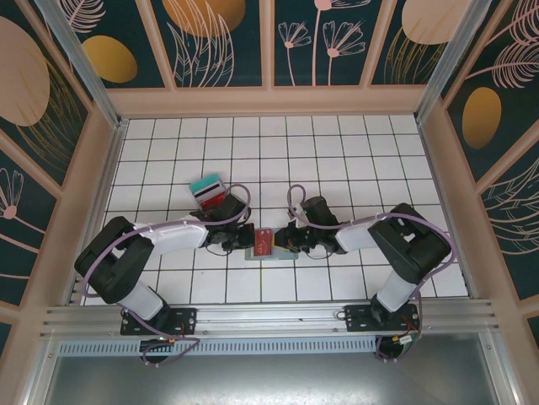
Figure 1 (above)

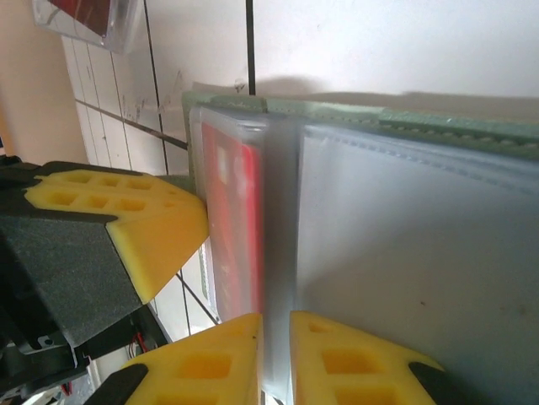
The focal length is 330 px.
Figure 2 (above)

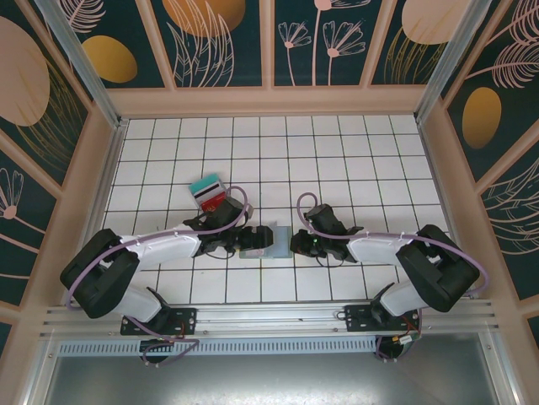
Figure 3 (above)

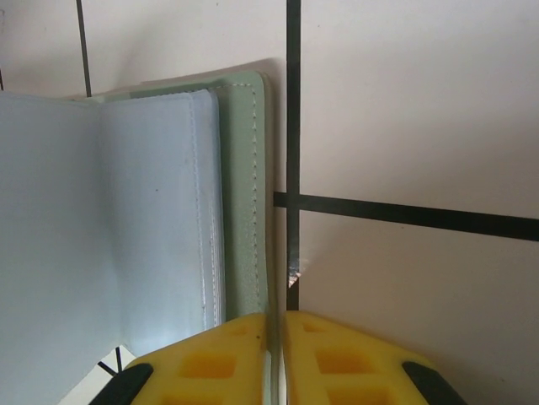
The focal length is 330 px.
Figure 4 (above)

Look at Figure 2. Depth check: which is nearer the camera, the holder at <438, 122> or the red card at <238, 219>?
holder
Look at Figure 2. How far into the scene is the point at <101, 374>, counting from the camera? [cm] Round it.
53
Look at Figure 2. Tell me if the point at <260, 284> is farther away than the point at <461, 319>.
yes
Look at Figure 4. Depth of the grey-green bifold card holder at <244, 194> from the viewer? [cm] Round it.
9
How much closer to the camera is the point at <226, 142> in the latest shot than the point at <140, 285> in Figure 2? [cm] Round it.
3
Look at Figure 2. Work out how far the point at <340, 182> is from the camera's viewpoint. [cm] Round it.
7
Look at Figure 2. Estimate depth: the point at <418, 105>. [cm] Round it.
6
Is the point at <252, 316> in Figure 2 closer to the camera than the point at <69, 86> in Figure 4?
yes
